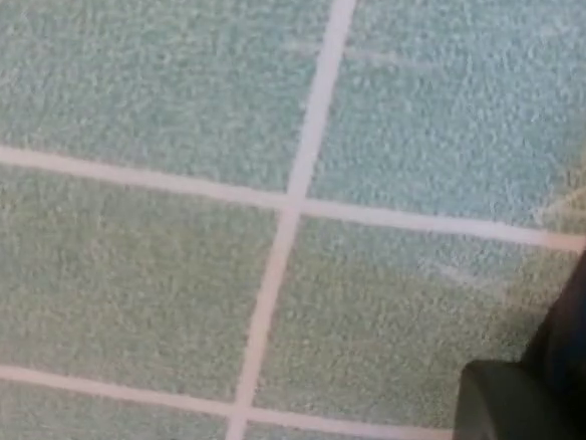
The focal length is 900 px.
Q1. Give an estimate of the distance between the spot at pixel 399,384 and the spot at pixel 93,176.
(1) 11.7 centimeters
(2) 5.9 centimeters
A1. (2) 5.9 centimeters

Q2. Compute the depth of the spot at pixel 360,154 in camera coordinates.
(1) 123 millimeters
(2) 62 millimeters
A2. (1) 123 millimeters

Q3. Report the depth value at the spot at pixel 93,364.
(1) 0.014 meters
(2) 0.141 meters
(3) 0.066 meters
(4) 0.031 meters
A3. (2) 0.141 meters

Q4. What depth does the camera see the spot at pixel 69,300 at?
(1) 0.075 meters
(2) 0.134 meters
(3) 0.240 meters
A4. (2) 0.134 meters

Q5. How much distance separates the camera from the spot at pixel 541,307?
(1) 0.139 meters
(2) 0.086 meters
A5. (1) 0.139 meters

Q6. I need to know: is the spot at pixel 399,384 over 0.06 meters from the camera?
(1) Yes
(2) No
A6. (1) Yes

